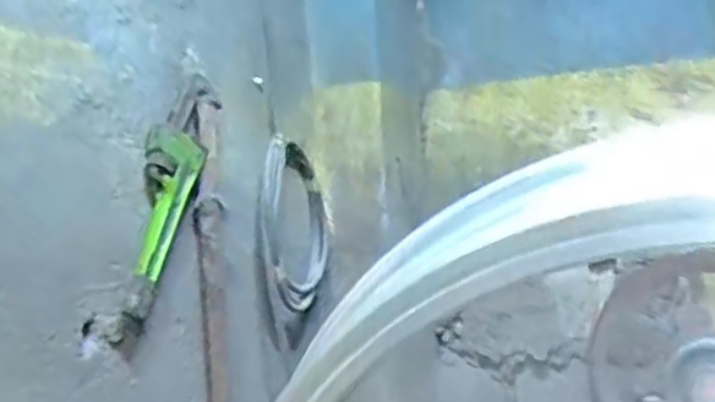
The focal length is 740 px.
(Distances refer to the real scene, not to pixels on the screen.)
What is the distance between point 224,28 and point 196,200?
0.712ft

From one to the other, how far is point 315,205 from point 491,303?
12.60 inches

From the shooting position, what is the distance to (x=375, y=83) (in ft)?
3.370

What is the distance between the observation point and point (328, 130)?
41.76 inches

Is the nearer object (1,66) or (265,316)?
(1,66)

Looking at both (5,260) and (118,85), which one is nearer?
(5,260)

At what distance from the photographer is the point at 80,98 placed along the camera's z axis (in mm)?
677

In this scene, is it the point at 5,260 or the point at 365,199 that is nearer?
the point at 5,260

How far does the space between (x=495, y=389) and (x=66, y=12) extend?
0.829m

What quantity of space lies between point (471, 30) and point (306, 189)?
1.300 feet

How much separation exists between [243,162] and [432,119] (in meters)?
0.409

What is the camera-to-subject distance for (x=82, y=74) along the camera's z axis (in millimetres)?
682

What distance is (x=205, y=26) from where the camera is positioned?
0.825 m

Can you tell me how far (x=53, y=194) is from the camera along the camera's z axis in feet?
2.138

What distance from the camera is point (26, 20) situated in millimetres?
613

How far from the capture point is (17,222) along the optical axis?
61.3 cm

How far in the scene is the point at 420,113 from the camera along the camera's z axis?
1165mm

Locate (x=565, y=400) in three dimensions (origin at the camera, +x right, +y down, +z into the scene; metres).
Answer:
(0.319, 0.306, 1.133)

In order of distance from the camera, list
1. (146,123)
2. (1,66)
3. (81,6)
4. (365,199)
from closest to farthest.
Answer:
1. (1,66)
2. (81,6)
3. (146,123)
4. (365,199)

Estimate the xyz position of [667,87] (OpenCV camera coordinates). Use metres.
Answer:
(0.440, -0.161, 1.044)

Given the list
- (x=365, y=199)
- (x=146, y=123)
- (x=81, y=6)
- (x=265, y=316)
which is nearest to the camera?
(x=81, y=6)

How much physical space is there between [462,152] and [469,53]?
0.160m

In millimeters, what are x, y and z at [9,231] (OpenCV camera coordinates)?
(-285, 25, 602)
